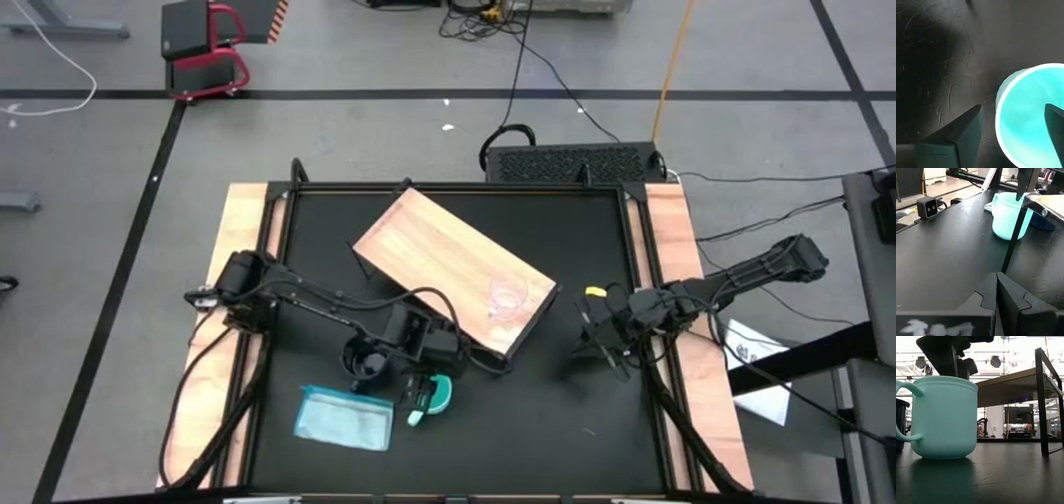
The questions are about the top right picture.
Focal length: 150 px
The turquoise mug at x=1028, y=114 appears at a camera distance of 0.201 m.
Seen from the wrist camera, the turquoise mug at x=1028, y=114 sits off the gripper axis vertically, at 0.049 m down.
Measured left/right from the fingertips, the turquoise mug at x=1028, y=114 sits 0.027 m to the right.
